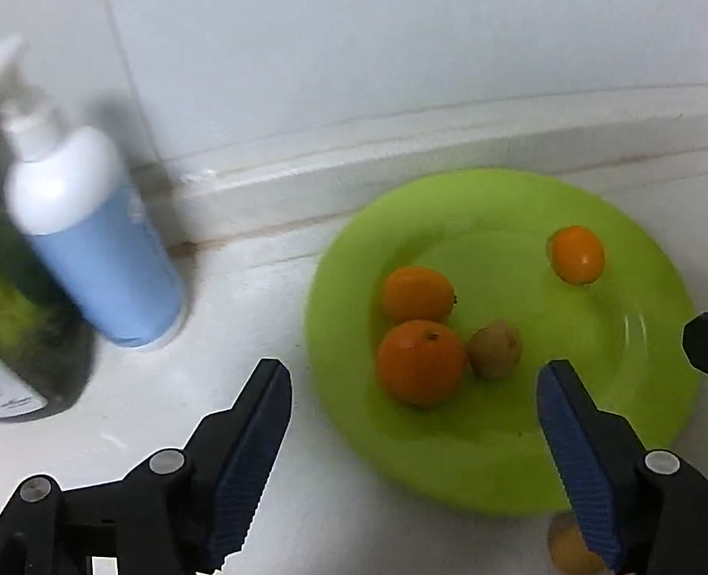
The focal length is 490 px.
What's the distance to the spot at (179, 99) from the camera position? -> Seen from the camera, the spot at (179, 99) lies at a depth of 9.7 inches.
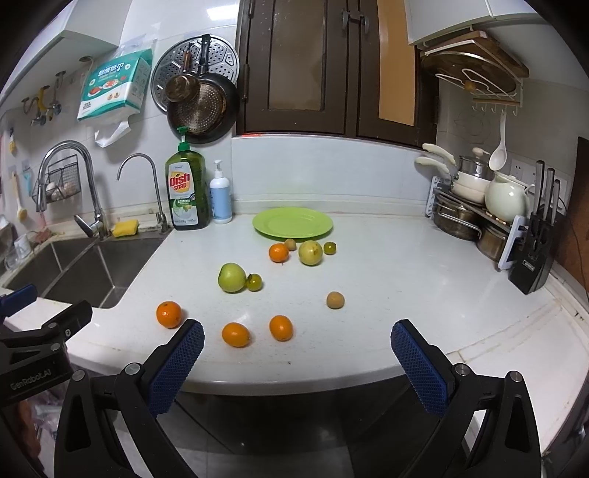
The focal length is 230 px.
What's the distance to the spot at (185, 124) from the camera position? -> Seen from the camera, the spot at (185, 124) lies at a depth of 20.5 inches.
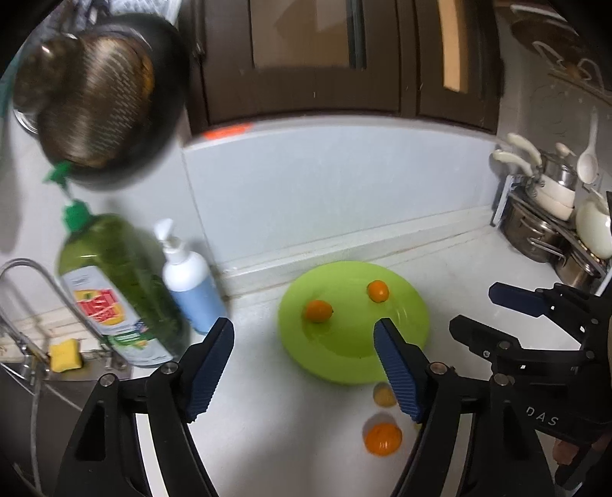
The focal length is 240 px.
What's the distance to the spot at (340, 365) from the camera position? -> Seen from the camera, the spot at (340, 365) lies at a depth of 10.5 inches.
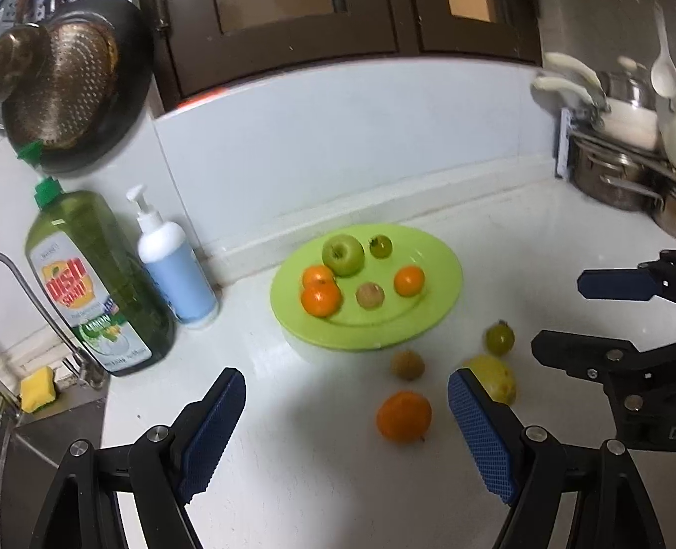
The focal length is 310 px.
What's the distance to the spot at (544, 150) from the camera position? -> Seen from the camera, the spot at (544, 150) lies at a depth of 20.4 inches.
